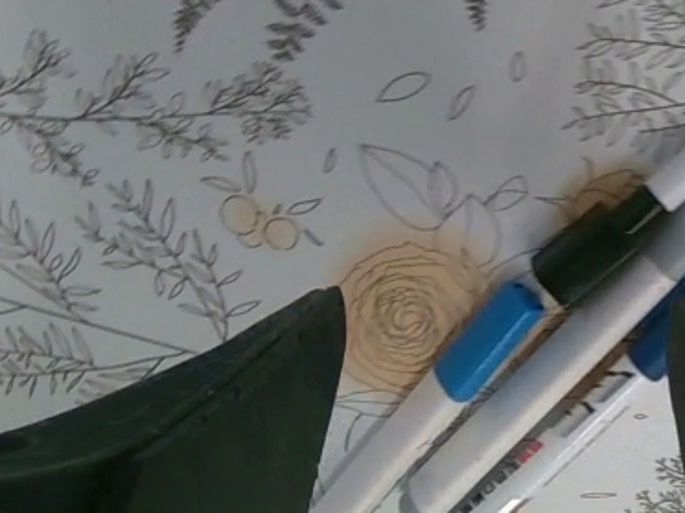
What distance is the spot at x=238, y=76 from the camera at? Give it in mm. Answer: ~185mm
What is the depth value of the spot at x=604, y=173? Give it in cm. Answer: ~17.7cm
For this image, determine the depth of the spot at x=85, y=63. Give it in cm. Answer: ~19.0cm
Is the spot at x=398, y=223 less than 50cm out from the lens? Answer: yep
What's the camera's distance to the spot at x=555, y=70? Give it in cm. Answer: ~17.1cm
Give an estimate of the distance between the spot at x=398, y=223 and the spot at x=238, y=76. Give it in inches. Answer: ~1.9in
